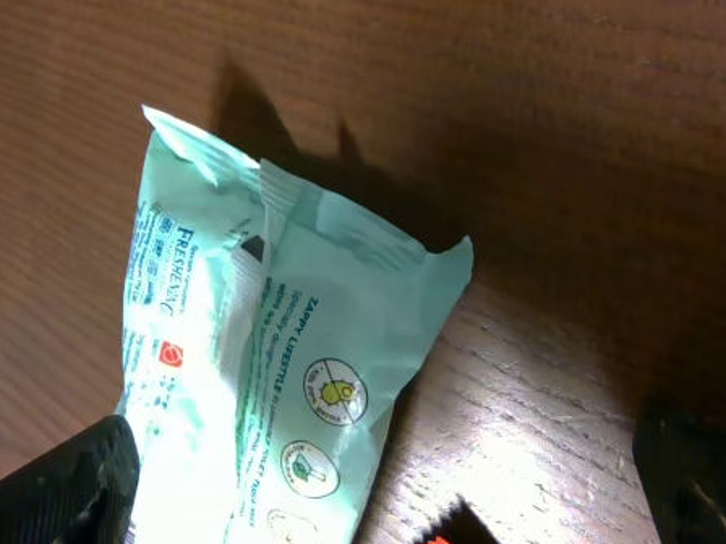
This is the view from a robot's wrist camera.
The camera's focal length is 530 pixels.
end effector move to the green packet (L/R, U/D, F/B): left by 1.5 cm, then up by 2.4 cm, then forward by 1.4 cm
